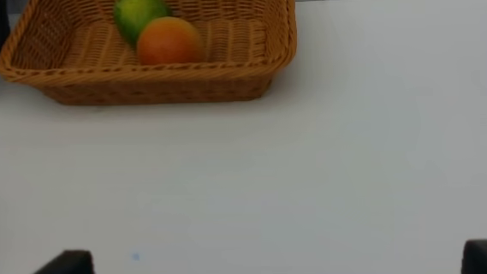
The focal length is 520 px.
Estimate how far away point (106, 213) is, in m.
0.46
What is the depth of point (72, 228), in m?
0.45
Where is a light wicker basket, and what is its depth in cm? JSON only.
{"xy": [149, 77], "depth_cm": 48.9}
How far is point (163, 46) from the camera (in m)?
0.52
